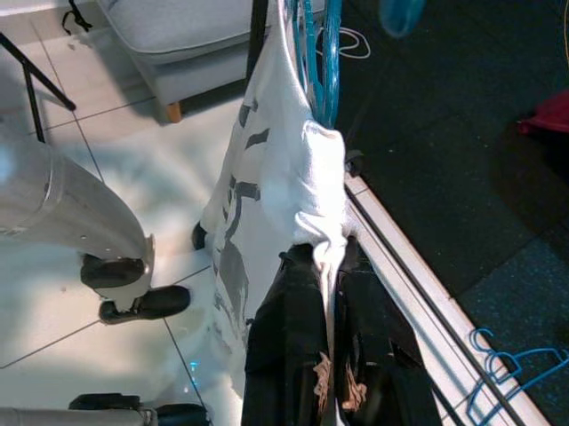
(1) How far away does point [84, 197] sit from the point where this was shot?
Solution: about 36.2 centimetres
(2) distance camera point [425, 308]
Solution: about 89.8 centimetres
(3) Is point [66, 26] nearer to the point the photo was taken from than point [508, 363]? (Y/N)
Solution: N
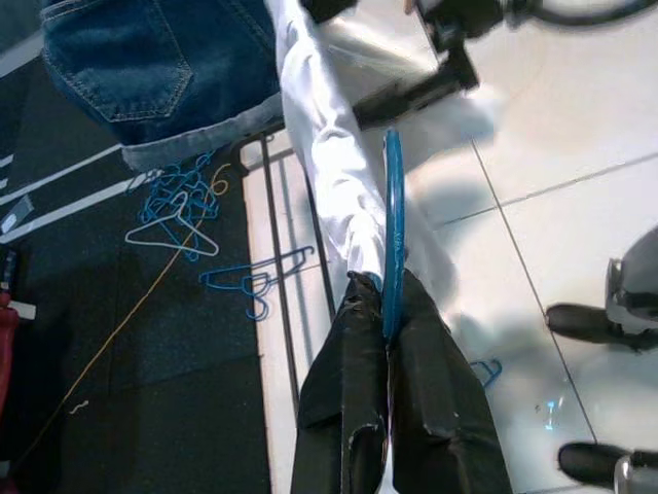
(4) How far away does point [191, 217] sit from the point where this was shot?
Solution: about 124.9 centimetres
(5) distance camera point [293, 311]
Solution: about 103.4 centimetres
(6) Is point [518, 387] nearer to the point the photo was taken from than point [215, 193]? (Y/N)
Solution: Y
